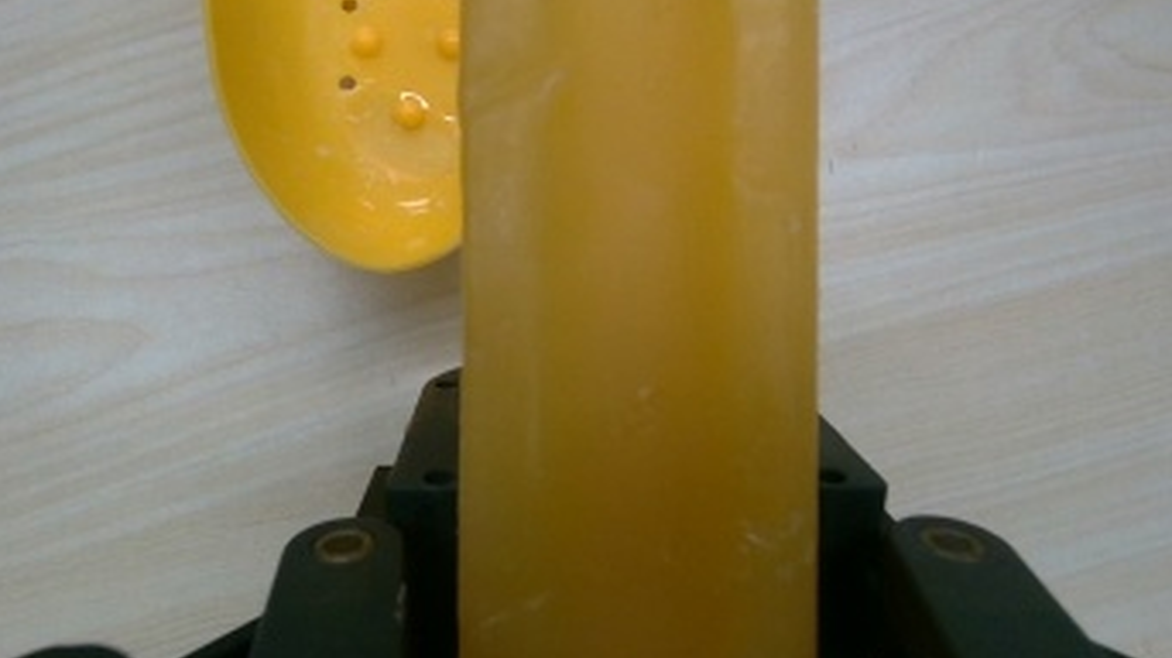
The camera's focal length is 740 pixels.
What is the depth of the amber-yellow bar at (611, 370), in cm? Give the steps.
Actual span ≈ 3.2 cm
Opposite edges: (467, 370), (813, 370)
Apparent span = 813 - 467 = 346 px
Distance = focal length * actual span / apparent span = 740 * 3.2 / 346 = 6.8 cm
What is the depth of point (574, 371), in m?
0.07
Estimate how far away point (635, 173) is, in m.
0.06
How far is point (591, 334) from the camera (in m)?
0.07
